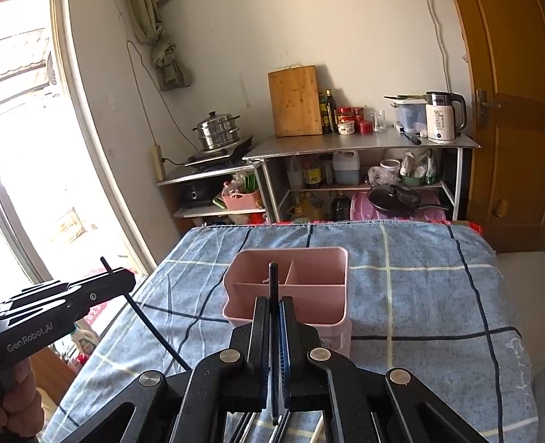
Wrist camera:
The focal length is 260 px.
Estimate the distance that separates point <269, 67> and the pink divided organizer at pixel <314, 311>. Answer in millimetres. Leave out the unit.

1595

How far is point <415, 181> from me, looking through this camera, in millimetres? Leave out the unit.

1344

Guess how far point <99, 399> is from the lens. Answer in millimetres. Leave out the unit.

292

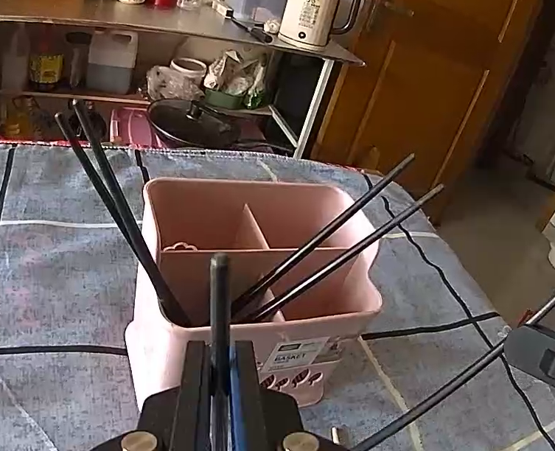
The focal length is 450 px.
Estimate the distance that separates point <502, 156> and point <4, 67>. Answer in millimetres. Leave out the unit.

3359

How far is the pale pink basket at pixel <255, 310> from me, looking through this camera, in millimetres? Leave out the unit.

279

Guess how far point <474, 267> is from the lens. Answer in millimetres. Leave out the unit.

2044

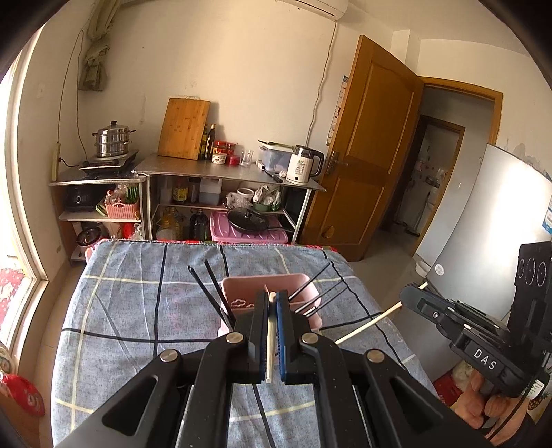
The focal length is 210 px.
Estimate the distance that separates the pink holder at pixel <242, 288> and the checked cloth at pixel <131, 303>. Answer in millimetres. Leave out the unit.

256

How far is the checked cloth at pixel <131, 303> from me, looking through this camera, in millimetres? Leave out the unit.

359

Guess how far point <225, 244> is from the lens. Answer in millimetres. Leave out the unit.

612

